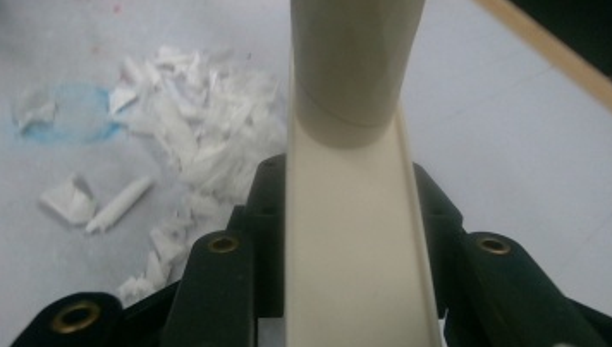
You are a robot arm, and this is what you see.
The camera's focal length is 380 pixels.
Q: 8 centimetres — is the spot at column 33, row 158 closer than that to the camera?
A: no
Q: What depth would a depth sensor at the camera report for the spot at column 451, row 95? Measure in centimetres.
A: 29.2 centimetres
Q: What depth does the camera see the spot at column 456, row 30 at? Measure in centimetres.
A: 35.0 centimetres
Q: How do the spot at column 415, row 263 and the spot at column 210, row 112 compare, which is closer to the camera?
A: the spot at column 415, row 263
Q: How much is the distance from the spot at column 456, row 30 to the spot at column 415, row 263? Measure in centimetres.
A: 33.7 centimetres
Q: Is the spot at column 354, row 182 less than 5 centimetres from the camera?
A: no
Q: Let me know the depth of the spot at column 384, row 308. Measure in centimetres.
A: 7.0 centimetres
